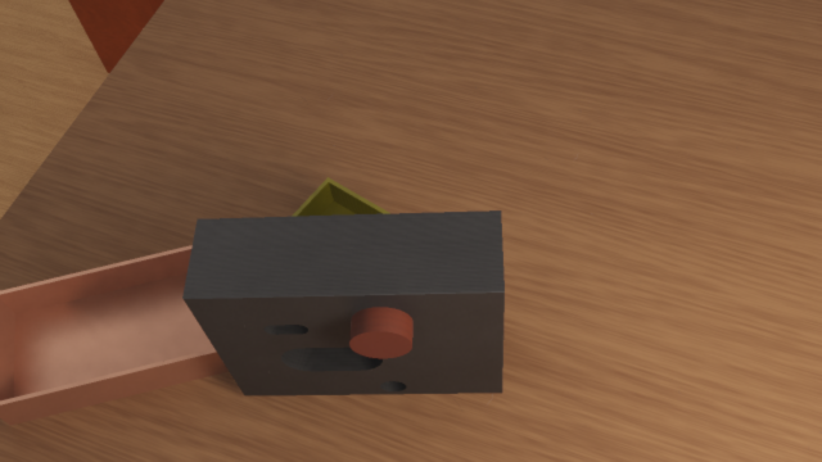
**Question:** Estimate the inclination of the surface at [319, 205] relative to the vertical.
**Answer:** 2°

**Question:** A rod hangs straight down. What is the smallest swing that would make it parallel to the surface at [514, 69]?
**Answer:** 90°

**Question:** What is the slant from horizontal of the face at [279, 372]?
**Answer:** 90°

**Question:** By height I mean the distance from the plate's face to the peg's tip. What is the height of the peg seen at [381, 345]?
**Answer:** 1.6 centimetres

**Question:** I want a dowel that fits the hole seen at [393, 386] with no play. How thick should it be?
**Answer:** 1.9 centimetres

